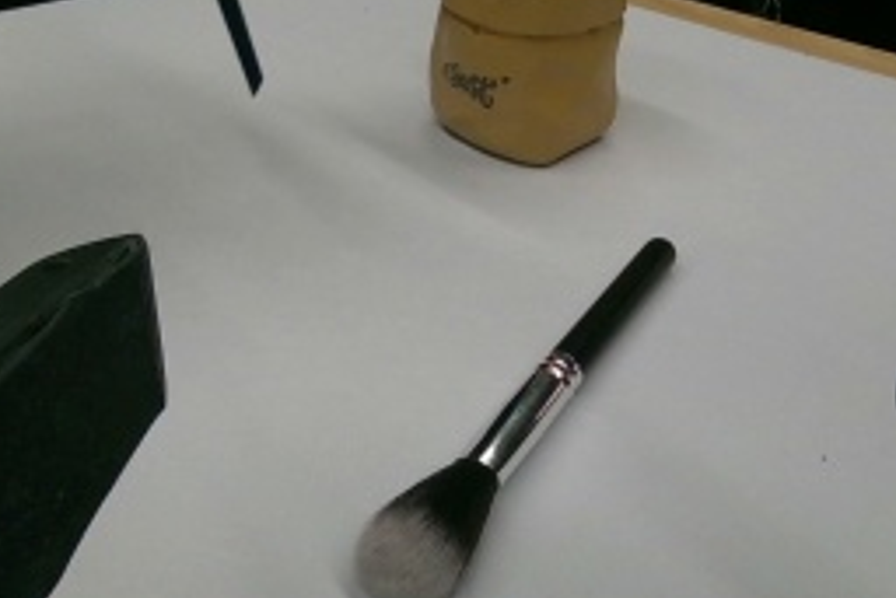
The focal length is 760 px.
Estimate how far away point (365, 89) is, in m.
0.395
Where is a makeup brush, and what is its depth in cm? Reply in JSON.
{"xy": [421, 533], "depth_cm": 16.0}
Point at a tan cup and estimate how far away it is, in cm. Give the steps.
Location: (526, 40)
Edge pixels: (436, 41), (613, 59)
Apparent span = √((613 - 436)² + (59 - 41)²) = 178 px
Actual span ≈ 7.5 cm
Depth = focal length × actual span / apparent span = 760 × 7.5 / 178 = 32.0 cm
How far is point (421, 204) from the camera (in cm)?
30.0
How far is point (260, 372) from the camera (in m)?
0.224
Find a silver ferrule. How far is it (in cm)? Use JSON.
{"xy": [516, 431], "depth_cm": 19.0}
